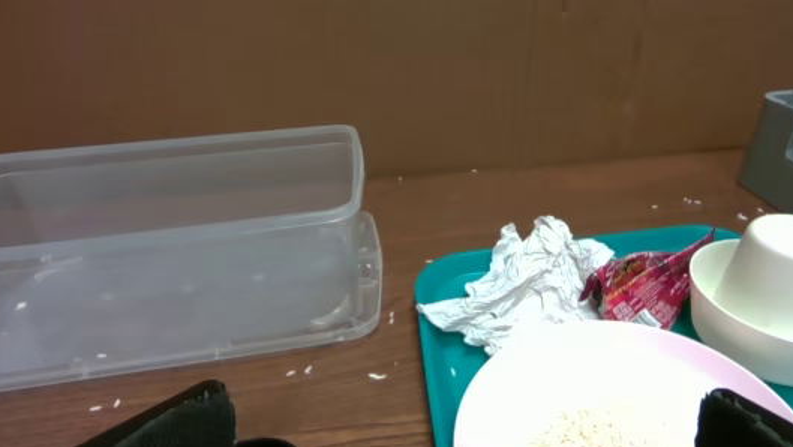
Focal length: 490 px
Would the plate at pixel x=574, y=366 appear on the right or left if this photo were shown mirrored? Answer: left
To centre the plate at pixel x=574, y=366 in the photo, should the camera be panned left or right? Answer: right
